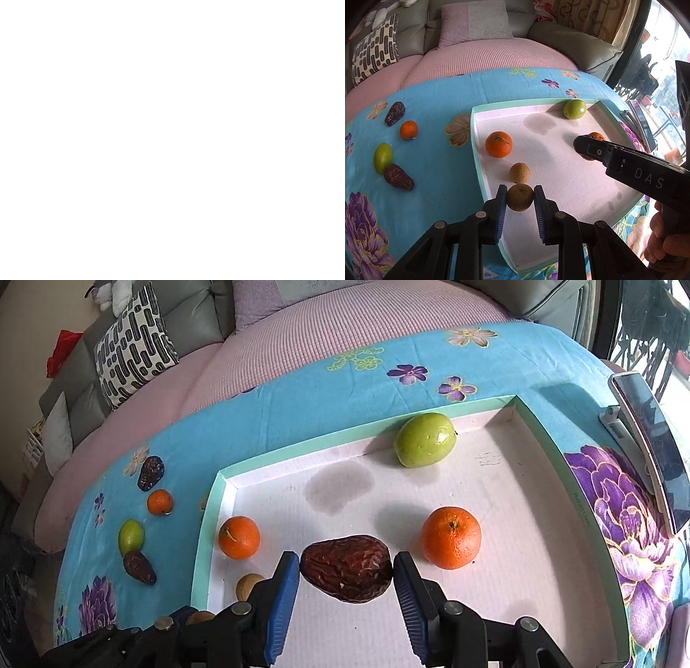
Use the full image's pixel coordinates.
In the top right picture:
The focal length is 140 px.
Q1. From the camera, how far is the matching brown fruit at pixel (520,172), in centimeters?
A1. Approx. 15.4 centimeters

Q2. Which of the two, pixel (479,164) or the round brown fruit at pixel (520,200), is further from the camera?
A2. Pixel (479,164)

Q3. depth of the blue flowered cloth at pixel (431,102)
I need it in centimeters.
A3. Approx. 24.5 centimeters

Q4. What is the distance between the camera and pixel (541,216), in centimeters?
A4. Approx. 7.9 centimeters

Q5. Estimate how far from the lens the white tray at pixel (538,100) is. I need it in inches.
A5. Approx. 9.4 inches

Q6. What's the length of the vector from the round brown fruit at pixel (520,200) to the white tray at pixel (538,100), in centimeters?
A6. Approx. 18.3 centimeters

